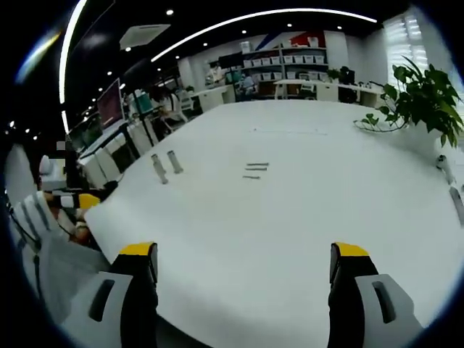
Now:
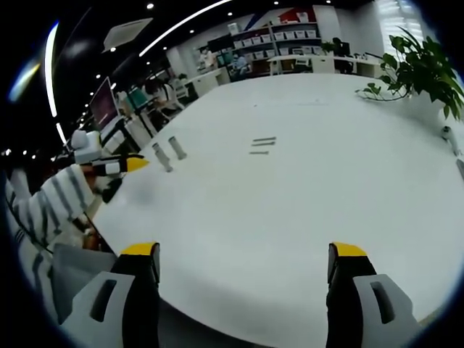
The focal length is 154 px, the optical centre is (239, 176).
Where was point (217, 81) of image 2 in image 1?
[223, 98]
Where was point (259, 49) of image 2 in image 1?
[267, 70]
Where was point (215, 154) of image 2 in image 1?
[210, 172]
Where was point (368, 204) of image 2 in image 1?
[350, 233]
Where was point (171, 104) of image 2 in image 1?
[175, 114]
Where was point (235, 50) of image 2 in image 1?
[244, 69]
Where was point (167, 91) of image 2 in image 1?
[172, 101]
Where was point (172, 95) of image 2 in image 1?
[178, 106]
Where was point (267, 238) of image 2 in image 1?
[248, 257]
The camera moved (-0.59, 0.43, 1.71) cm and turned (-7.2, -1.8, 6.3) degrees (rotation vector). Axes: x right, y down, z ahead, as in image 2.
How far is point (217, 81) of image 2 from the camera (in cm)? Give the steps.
Same point in image 1: (223, 98)
Lens distortion: too large to triangulate
Estimated depth ≈ 320.4 cm
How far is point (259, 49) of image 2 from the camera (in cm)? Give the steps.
Same point in image 1: (267, 70)
Lens distortion: too large to triangulate
Estimated depth ≈ 358.6 cm
